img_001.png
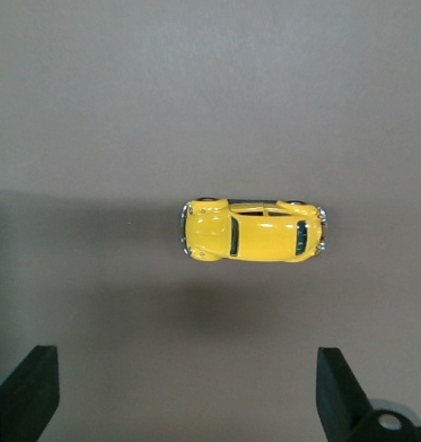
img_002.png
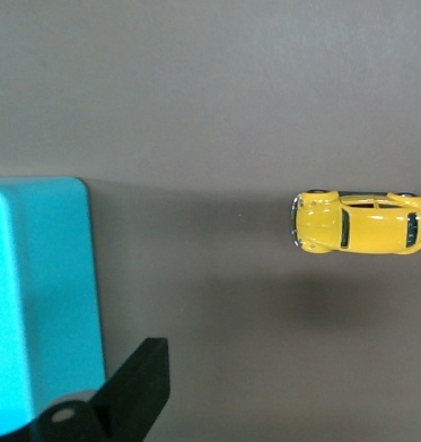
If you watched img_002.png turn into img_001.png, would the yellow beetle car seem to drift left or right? left
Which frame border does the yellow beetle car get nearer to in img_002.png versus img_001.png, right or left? right
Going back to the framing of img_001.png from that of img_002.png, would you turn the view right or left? right
